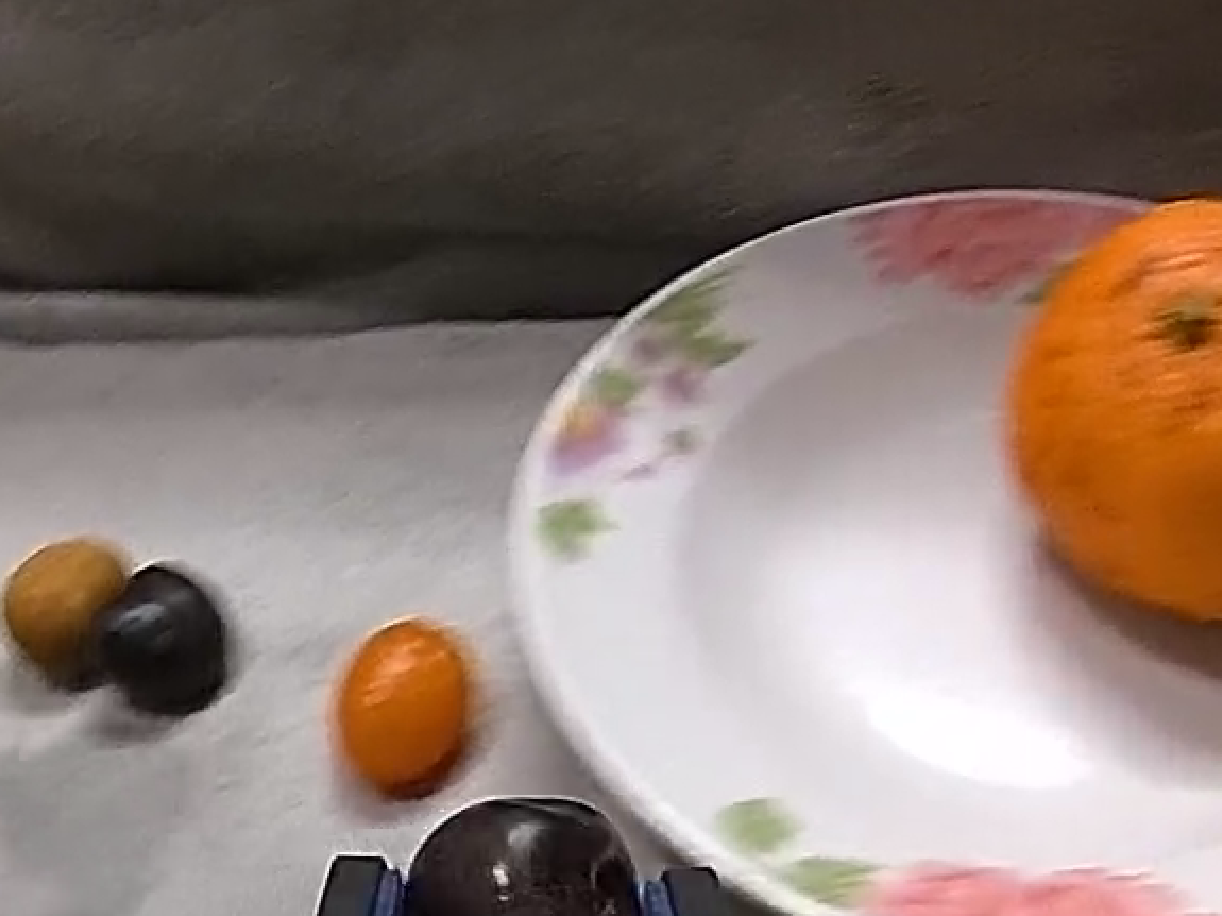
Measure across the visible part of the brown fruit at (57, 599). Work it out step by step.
Actual size ≈ 2.8 cm
Edges: (31, 668), (81, 539)
Size in the image = √((81 − 31)² + (668 − 539)²) = 138 px
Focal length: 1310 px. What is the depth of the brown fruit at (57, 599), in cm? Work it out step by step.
Depth = focal length × actual size ÷ size in the image = 1310 × 2.8 ÷ 138 = 26.6 cm
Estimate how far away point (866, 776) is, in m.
0.197
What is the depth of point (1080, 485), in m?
0.189
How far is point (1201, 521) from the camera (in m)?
0.174
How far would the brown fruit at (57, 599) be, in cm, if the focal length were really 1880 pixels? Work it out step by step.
Depth = focal length × actual size ÷ size in the image = 1880 × 2.8 ÷ 138 = 38.1 cm
